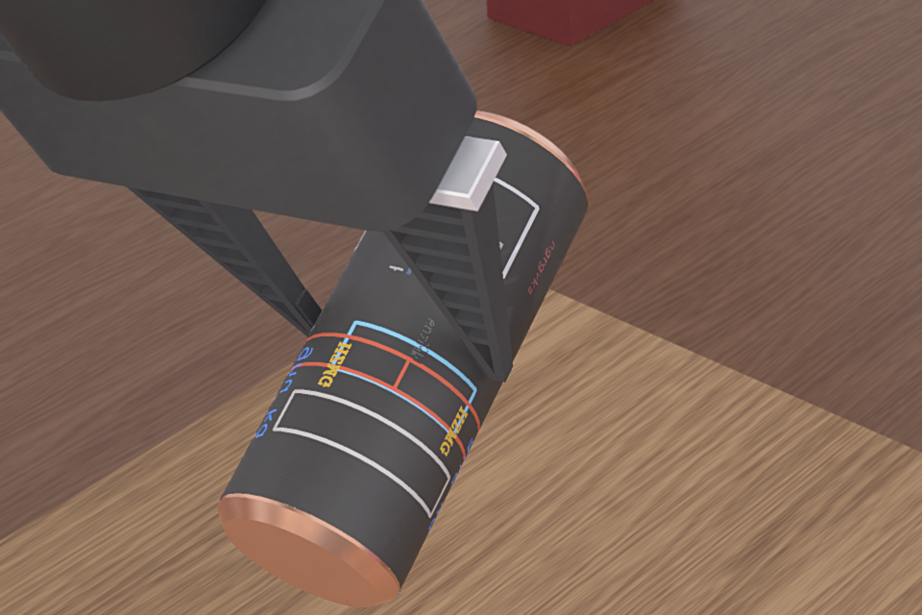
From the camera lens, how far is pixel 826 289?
2718 millimetres

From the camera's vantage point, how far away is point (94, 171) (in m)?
0.53

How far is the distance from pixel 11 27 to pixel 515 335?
187 mm

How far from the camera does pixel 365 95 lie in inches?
18.28

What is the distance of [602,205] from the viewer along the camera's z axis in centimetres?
291.9

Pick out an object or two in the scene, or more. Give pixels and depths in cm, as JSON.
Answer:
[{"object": "can", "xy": [391, 396], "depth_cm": 56.8}]

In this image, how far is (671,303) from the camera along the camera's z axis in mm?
2709

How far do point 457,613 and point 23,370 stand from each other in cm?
177.7

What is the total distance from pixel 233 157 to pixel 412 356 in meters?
0.10

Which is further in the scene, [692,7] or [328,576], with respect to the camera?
[692,7]

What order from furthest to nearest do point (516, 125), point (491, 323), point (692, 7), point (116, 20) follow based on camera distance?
point (692, 7), point (516, 125), point (491, 323), point (116, 20)

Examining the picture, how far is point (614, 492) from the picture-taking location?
102.3cm

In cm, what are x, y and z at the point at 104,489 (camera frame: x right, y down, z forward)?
(-16.9, 8.6, 104.4)

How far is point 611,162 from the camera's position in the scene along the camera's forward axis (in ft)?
9.89

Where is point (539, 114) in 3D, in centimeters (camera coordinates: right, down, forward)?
(11.2, -27.5, 314.2)

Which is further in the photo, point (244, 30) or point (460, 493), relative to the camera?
point (460, 493)

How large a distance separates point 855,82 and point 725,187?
1.190ft

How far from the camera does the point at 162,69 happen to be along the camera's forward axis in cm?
46.4
